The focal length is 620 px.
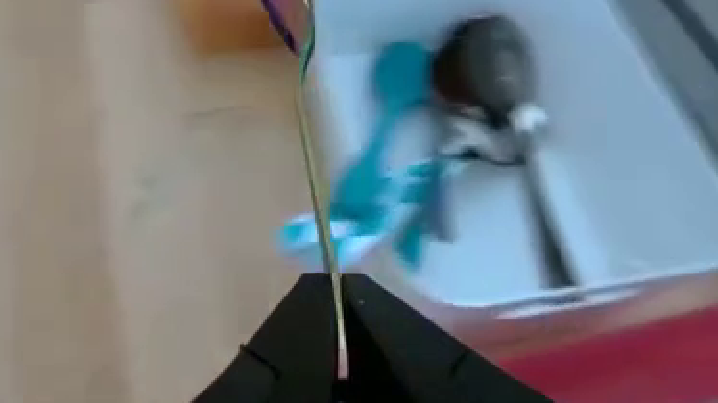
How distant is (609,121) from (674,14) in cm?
169.9

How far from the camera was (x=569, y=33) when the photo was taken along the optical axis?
0.336m

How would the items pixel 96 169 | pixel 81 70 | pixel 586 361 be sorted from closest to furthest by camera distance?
pixel 586 361, pixel 96 169, pixel 81 70

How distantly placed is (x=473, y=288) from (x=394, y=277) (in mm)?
89

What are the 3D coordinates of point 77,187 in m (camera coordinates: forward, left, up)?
(0.299, 0.143, 0.007)

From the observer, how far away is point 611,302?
0.245 meters

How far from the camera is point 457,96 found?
342 millimetres

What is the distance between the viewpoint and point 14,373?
9.88 inches

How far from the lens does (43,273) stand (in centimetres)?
27.4

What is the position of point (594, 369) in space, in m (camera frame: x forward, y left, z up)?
(0.283, -0.099, -0.072)

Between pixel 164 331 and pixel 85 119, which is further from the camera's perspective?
pixel 85 119

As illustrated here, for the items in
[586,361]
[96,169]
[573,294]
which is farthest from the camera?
[96,169]

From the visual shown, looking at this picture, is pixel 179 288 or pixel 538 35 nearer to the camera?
pixel 179 288

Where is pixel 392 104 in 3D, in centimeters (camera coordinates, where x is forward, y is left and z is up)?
(31.2, -1.5, 4.8)

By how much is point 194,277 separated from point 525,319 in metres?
0.146

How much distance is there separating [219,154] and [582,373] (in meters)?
0.199

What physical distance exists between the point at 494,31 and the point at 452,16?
0.083 feet

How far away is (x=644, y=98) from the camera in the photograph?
0.296 metres

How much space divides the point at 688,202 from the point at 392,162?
0.406 ft

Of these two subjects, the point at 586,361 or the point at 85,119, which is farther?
the point at 85,119

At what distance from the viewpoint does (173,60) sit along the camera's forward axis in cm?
34.9

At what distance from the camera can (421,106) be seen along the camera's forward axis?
0.322m

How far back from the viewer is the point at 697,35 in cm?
175.3
